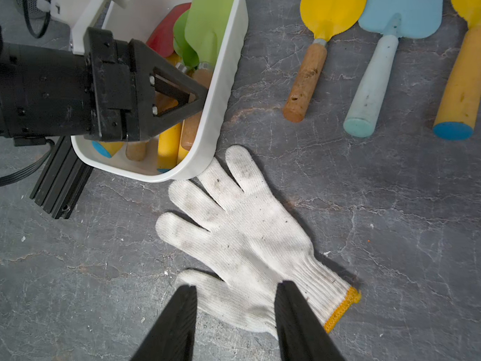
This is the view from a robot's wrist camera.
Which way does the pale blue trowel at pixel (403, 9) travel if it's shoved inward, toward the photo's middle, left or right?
Left.

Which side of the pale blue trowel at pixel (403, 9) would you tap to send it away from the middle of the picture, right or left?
Left.

